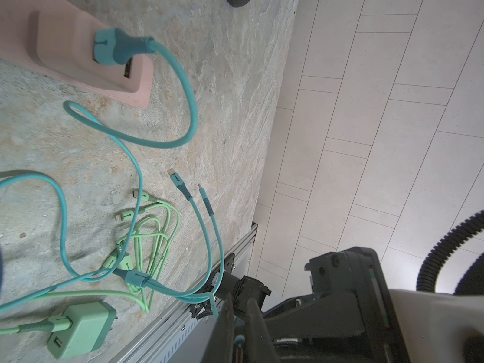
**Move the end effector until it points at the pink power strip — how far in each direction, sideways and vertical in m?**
Left 0.124 m, up 0.106 m.

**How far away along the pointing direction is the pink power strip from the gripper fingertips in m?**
0.067 m.

